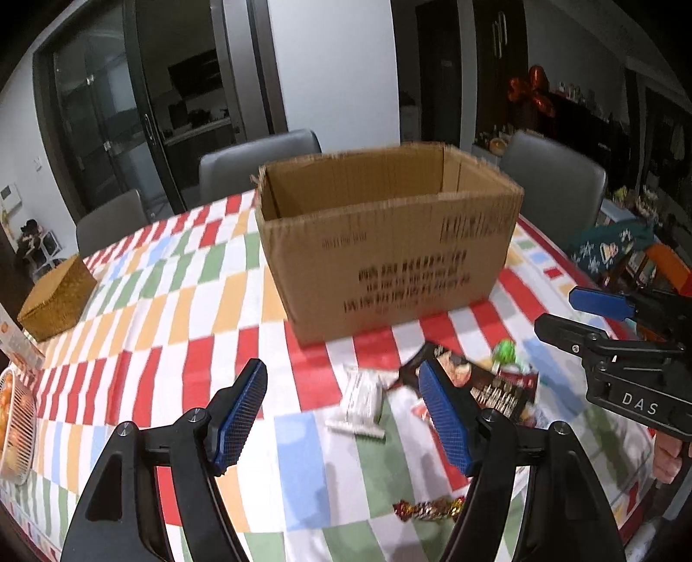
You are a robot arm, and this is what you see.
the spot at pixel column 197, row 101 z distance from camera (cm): 241.1
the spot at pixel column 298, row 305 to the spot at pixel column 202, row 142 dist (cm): 348.2
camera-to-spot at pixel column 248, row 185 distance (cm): 69.7
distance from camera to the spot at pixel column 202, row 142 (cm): 259.2
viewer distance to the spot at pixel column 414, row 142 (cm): 312.0
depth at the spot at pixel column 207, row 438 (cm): 6.7
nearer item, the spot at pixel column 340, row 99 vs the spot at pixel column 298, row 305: spot at pixel column 298, row 305
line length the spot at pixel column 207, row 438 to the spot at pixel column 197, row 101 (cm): 394.6
